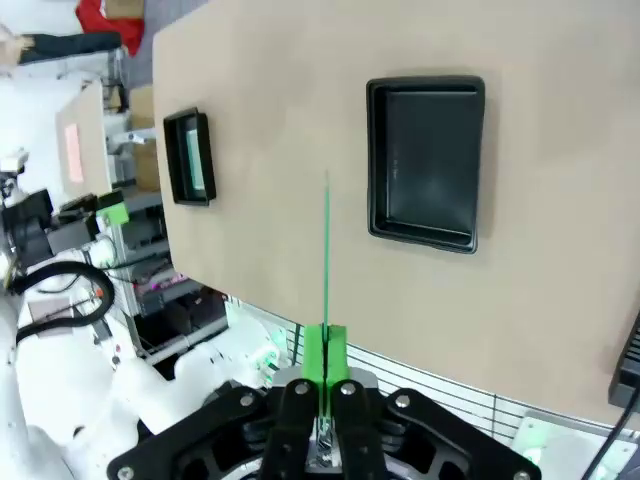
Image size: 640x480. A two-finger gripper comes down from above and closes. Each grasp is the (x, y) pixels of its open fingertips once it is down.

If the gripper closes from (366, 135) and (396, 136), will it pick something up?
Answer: Yes

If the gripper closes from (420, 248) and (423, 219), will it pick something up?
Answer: Yes

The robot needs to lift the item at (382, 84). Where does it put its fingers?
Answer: [[465, 167], [497, 171]]

